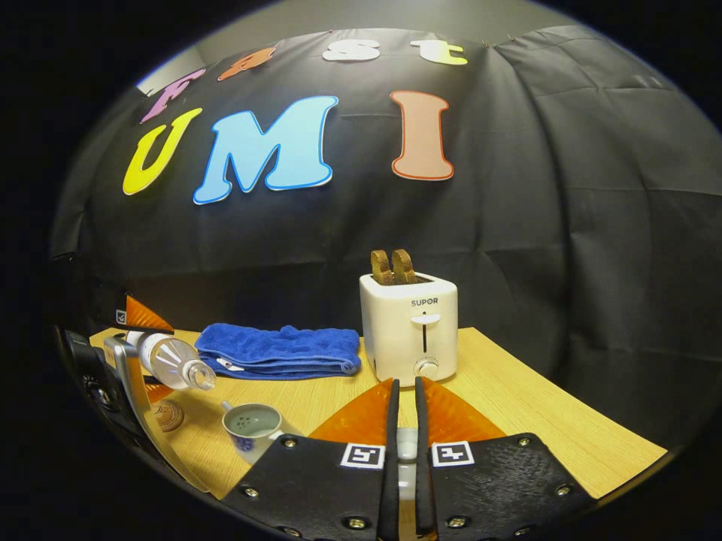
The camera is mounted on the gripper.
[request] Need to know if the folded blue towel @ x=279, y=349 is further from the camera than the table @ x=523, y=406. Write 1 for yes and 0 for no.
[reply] 1
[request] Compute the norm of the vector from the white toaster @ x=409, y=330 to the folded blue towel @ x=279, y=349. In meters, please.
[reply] Roughly 0.245m.
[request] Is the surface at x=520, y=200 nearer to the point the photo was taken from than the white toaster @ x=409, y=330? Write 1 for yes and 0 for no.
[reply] 0
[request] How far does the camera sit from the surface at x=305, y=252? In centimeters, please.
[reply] 50.4cm or so.
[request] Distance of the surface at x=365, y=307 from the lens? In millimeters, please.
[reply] Somewhere near 369mm.
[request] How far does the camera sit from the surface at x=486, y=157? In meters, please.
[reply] It's roughly 0.511m from the lens.
